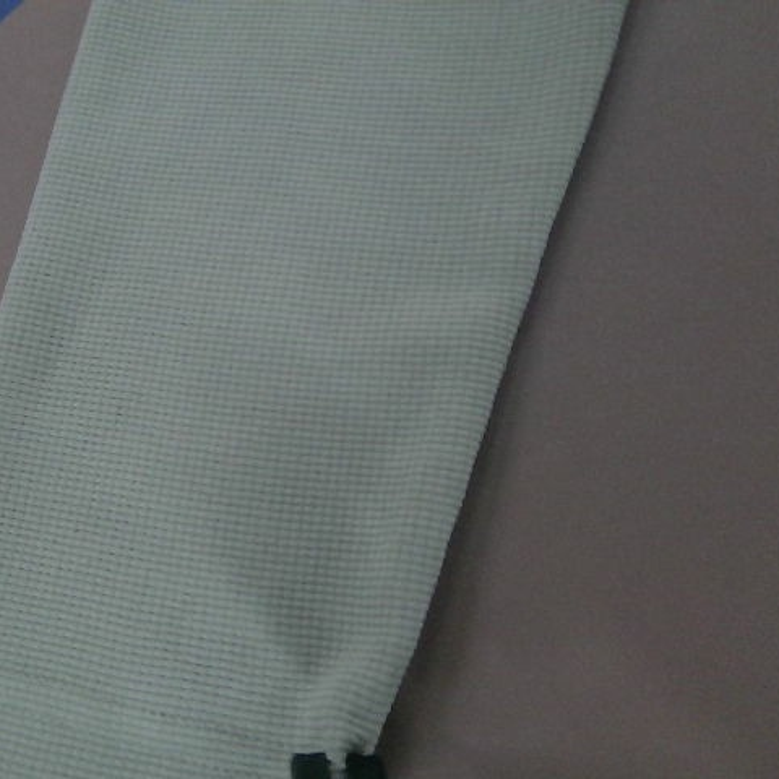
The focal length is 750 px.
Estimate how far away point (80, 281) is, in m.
0.201
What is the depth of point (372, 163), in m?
0.192
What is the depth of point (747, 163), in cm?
17.4
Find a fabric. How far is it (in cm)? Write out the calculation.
Location: (296, 202)
Edges: (3, 302), (477, 445)
Size in the image = √((477 - 3)² + (445 - 302)²) = 495 px
True size ≈ 12.9 cm
Distance from the camera = focal length · true size / size in the image = 750 · 12.9 / 495 = 19.5 cm
